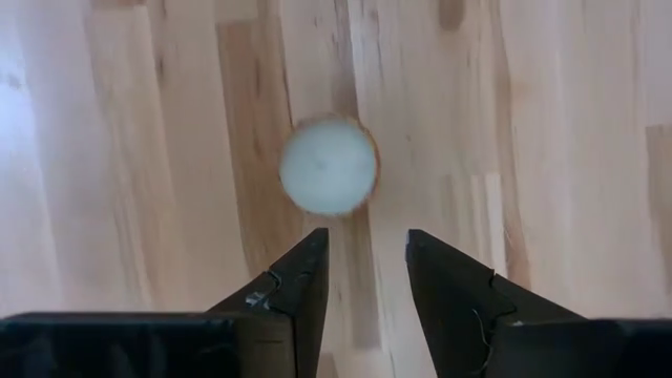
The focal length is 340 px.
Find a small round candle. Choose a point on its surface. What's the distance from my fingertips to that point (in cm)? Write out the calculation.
Where the fingertips would meet: at (369, 251), depth: about 11.0 cm
Small round candle: at (328, 166), depth: about 19.4 cm
Ahead = object depth - fingertip depth = 19.4 - 11.0 = 8.4 cm
Right of the fingertips: about -1.6 cm
Down from the fingertips: about -3.3 cm
Total distance = sqrt(ahead^2 + right^2 + down^2) = sqrt(8.4^2 + (-1.6)^2 + (-3.3)^2) = 9.2 cm
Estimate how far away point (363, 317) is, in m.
0.237
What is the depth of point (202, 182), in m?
0.233
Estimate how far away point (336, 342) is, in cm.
23.9
